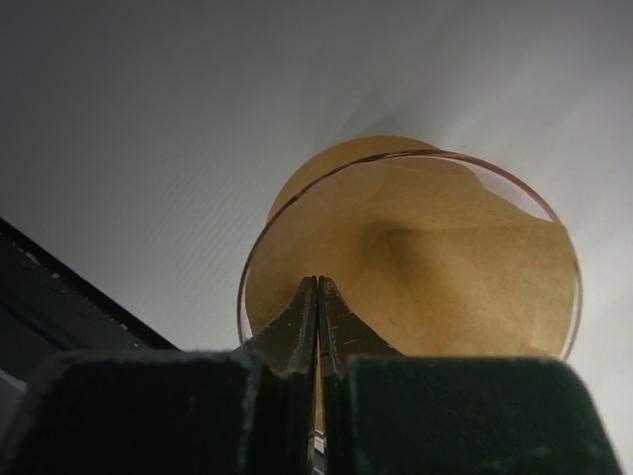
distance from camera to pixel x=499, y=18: 29.4 cm
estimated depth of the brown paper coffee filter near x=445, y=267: 16.1 cm
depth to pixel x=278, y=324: 9.6 cm
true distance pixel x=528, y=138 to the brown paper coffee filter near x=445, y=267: 22.0 cm
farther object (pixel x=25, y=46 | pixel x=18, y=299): Pixel x=18, y=299
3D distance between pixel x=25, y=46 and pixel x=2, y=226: 15.5 cm
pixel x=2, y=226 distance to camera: 34.3 cm
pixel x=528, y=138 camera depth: 31.8 cm
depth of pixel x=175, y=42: 30.1 cm
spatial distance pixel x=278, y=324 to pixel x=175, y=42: 29.0 cm
